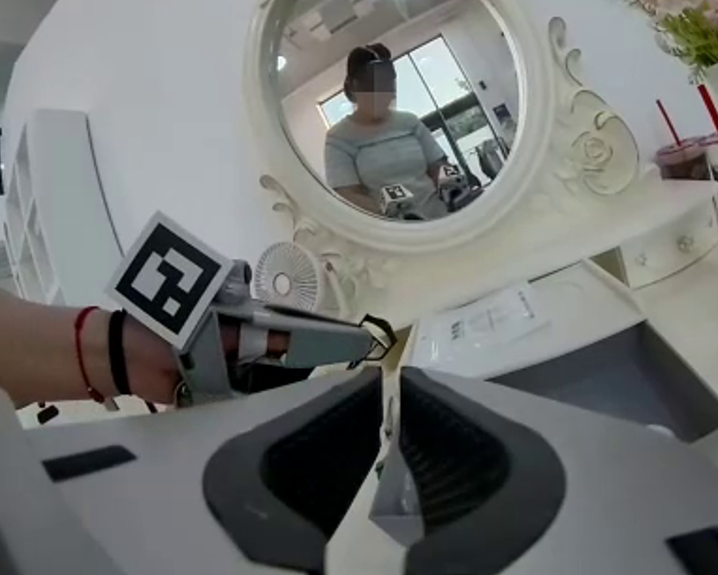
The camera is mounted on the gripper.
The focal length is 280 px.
3D distance between the point at (373, 348) and the point at (297, 282) = 0.282 meters
the point at (265, 149) depth value = 0.508 meters
the point at (373, 348) depth (from camera) = 0.238 meters
